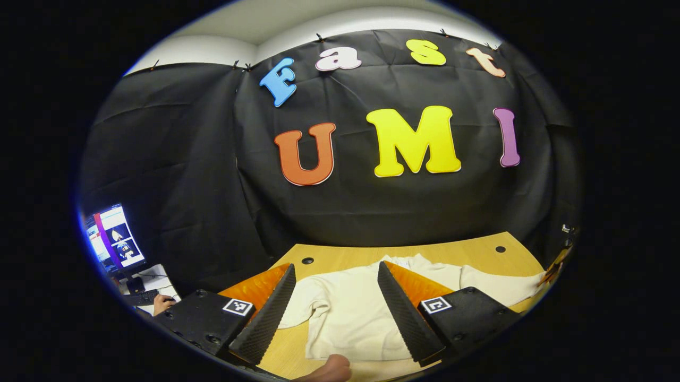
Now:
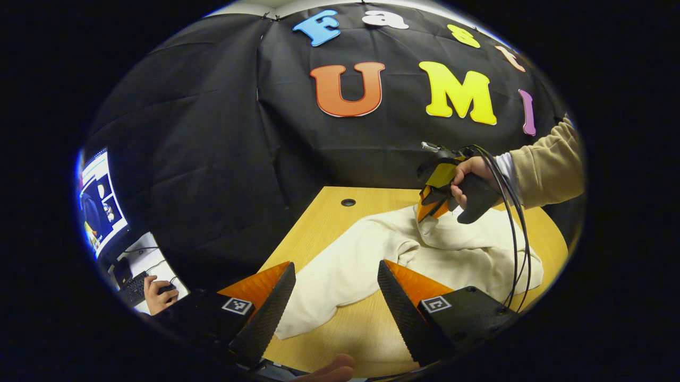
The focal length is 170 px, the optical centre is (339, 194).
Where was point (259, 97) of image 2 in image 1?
[238, 165]
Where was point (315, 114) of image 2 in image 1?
[281, 182]
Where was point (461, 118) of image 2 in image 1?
[415, 173]
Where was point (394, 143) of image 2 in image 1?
[348, 207]
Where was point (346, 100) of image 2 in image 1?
[304, 168]
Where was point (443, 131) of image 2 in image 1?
[397, 191]
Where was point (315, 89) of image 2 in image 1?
[279, 158]
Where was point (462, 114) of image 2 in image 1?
[416, 169]
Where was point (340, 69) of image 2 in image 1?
[297, 135]
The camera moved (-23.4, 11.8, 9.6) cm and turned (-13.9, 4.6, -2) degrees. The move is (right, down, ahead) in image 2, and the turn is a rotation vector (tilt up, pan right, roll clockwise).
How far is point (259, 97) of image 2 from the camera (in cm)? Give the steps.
Same point in image 1: (238, 165)
Lens distortion: too large to triangulate
Estimated depth ≈ 60.1 cm
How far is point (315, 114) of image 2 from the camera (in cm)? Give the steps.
Same point in image 1: (281, 182)
Lens distortion: too large to triangulate
Estimated depth ≈ 63.4 cm
